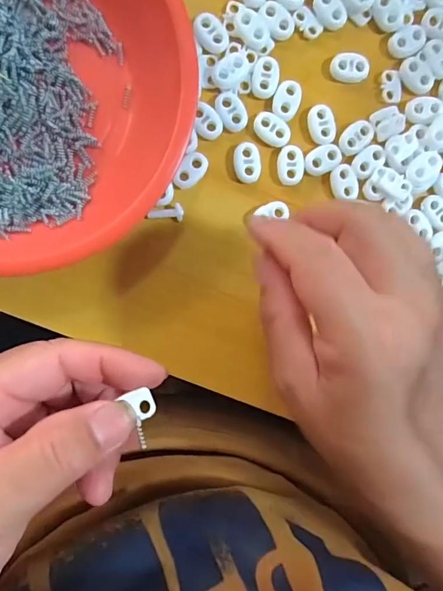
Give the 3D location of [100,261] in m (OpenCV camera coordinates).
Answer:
(-0.070, -0.019, 0.245)

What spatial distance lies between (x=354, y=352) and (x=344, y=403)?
2.2 centimetres

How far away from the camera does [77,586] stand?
7.59 inches

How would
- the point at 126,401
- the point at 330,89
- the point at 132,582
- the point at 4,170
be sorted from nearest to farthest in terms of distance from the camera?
the point at 126,401, the point at 132,582, the point at 4,170, the point at 330,89

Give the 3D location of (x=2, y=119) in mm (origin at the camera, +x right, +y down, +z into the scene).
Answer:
(-116, -93, 226)

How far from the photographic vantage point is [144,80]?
0.233 m

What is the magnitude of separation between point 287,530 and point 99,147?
22.1cm

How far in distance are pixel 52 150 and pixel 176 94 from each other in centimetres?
7.4

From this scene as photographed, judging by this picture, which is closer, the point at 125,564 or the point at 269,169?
the point at 125,564

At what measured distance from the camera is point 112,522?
8.25 inches

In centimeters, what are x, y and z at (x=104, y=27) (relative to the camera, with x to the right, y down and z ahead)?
(-6.4, -14.6, 23.2)

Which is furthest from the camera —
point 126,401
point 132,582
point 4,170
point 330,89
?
point 330,89

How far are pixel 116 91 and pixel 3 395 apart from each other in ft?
0.566

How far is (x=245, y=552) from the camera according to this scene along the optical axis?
0.614 ft

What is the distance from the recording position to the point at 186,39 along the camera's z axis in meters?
0.216

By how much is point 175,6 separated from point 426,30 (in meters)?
0.147

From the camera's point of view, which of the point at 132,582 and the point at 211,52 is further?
the point at 211,52

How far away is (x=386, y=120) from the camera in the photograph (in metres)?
0.251

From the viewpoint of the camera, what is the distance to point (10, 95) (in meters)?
0.225

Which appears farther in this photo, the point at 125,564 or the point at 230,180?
the point at 230,180

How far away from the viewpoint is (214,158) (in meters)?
0.248

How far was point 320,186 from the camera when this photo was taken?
0.253 metres

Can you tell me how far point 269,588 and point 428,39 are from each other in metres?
0.298
